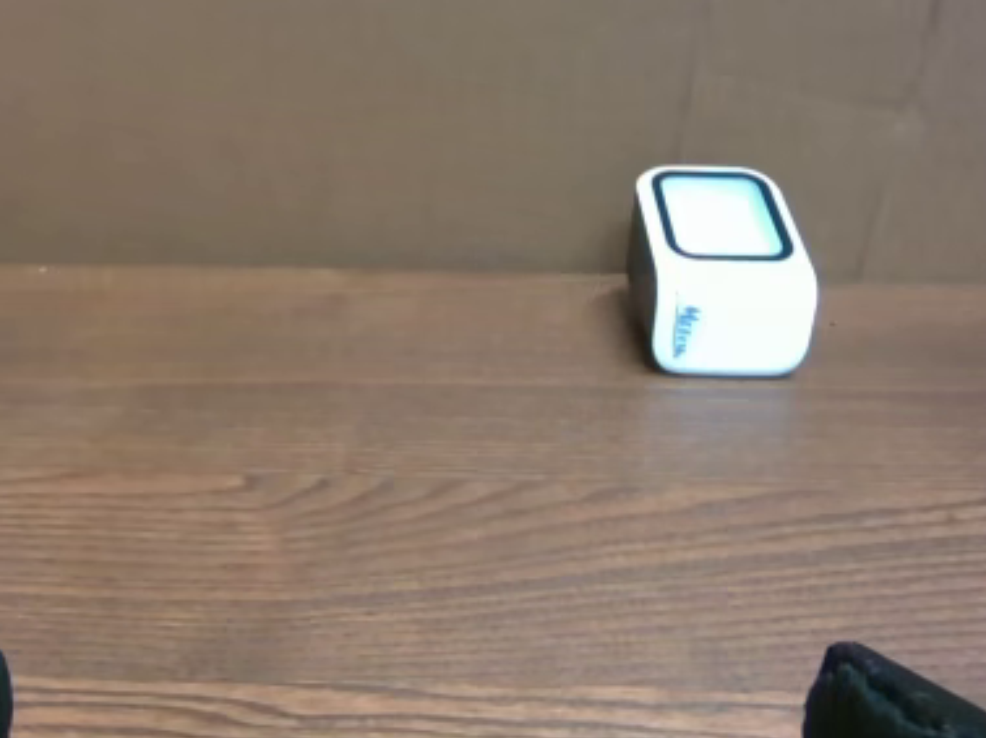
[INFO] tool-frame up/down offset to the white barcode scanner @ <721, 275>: down 0.08 m
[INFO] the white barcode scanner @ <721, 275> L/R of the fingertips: right
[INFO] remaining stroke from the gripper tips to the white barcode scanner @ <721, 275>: 0.38 m
